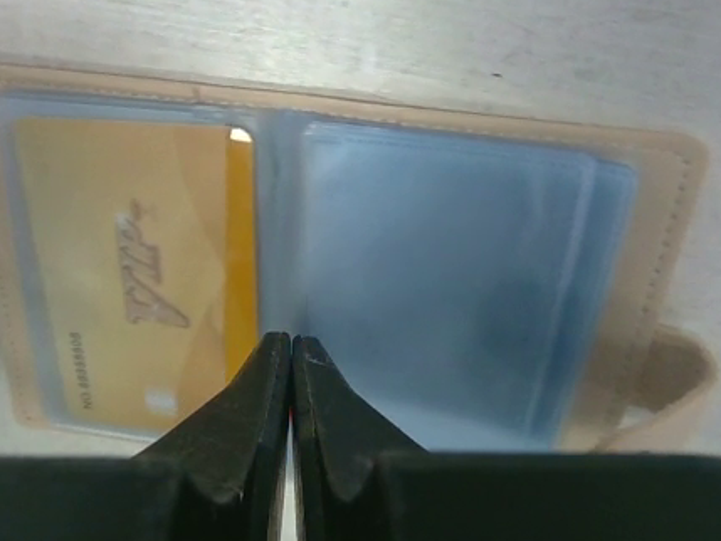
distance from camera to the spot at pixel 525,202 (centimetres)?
The camera sees the spot at pixel 525,202 at a depth of 13.7 centimetres.

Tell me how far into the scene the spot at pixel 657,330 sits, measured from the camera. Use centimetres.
From the viewpoint of this photo, the spot at pixel 657,330 is 14.7 centimetres away.

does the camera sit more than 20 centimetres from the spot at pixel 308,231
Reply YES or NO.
NO

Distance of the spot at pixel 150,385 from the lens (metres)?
Seen from the camera, the spot at pixel 150,385 lies at a depth of 0.177 metres.

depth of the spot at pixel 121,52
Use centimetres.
From the viewpoint of this photo, the spot at pixel 121,52 is 13.9 centimetres away.

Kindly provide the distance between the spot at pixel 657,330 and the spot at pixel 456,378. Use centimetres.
Measured in 3D, the distance from the spot at pixel 657,330 to the spot at pixel 456,378 is 4.5 centimetres.

